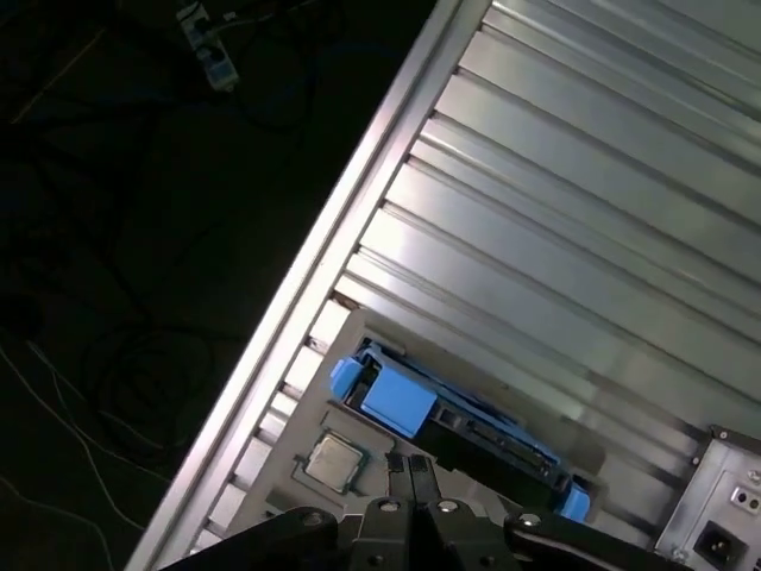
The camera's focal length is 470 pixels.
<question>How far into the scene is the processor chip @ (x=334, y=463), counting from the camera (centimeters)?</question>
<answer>About 33.5 cm from the camera.</answer>
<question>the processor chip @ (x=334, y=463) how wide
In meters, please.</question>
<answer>That'd be about 0.034 m.</answer>
